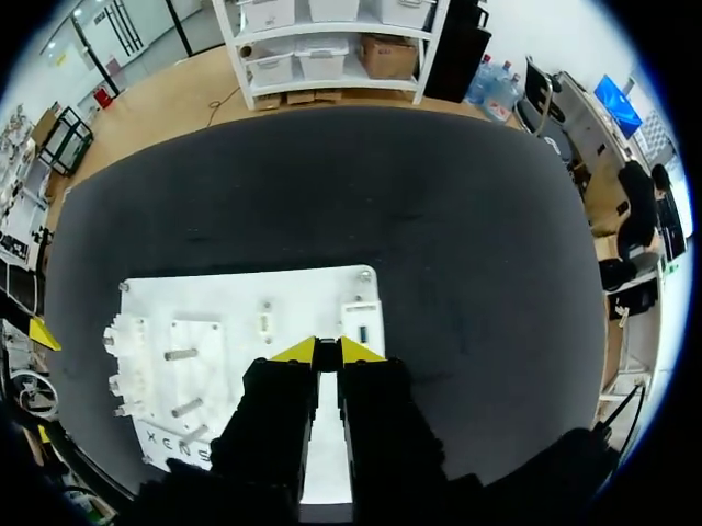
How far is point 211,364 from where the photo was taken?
0.556ft

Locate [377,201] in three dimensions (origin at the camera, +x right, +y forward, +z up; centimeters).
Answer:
(4.0, 22.6, 5.6)

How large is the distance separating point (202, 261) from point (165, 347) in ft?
0.334

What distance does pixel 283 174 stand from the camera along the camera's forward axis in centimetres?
23.6

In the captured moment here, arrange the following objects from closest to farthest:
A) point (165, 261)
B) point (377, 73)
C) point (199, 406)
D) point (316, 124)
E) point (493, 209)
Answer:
point (199, 406), point (165, 261), point (493, 209), point (316, 124), point (377, 73)

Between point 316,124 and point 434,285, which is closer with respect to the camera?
point 434,285

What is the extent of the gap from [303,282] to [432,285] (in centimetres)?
11.7

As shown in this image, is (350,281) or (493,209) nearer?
(350,281)

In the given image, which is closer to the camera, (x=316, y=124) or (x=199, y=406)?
(x=199, y=406)

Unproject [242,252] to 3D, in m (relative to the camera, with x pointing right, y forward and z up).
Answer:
(-0.091, 0.210, 0.004)

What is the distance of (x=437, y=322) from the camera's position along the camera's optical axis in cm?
19.2

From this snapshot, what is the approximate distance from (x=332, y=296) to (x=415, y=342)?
0.084m

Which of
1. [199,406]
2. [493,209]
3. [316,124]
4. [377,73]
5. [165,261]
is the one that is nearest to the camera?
[199,406]

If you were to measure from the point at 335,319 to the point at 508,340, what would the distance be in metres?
0.185

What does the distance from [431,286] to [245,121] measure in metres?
0.310

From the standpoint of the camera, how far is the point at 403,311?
19.5cm

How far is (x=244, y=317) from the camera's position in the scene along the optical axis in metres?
0.188

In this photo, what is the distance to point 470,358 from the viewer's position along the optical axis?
0.591ft

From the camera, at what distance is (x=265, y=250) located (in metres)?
0.211

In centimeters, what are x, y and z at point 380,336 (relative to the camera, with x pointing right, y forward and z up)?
(3.1, 16.3, -6.0)

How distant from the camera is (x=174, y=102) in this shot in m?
1.220

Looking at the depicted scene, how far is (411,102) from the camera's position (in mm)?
1185

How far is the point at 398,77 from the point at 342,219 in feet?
4.522
